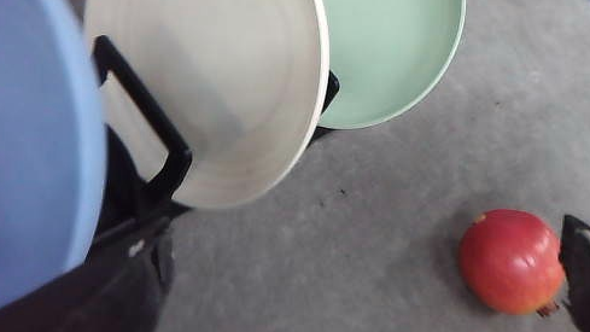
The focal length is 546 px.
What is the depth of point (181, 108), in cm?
41.2
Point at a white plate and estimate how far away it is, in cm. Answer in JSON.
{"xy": [208, 41], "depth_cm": 39.6}
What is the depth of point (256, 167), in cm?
36.6
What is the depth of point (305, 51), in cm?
35.4
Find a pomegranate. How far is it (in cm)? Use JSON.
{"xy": [512, 259], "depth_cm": 44.7}
